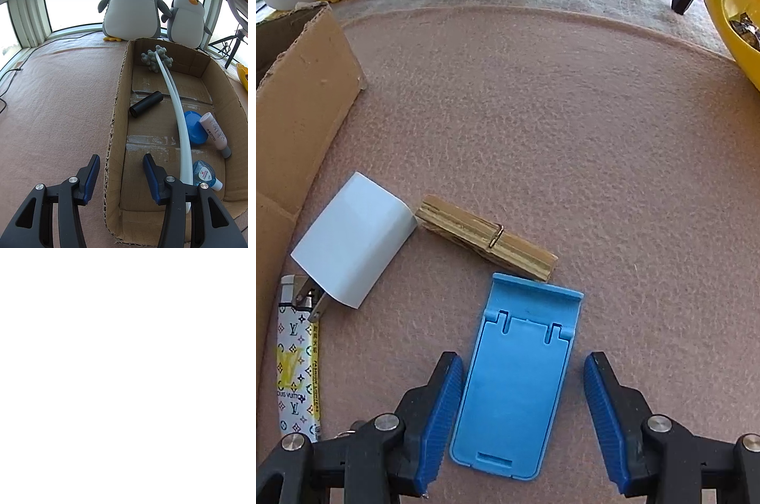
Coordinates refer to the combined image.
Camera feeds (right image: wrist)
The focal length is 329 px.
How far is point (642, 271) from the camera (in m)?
0.13
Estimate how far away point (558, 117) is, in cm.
15.2
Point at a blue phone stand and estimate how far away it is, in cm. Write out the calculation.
Position in the image: (521, 380)
Endpoints: (469, 366), (561, 390)
Apparent size = √((561 − 469)² + (390 − 366)²) = 95 px
True size ≈ 3.5 cm
Depth = focal length × true size ÷ apparent size = 329 × 3.5 ÷ 95 = 12.1 cm
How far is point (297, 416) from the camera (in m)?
0.11
